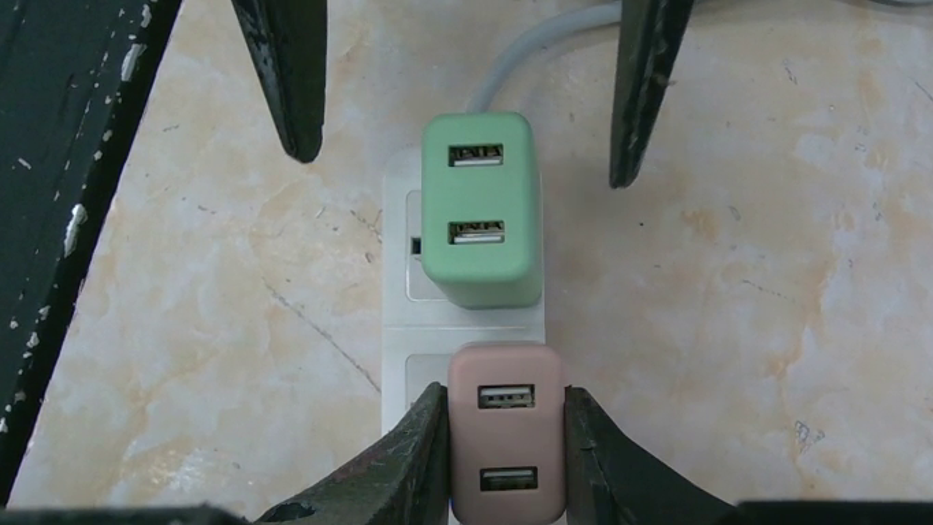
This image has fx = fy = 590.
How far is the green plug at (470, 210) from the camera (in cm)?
13.1
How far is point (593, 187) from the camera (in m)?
0.22
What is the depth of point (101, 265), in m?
0.21
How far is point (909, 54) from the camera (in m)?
0.24
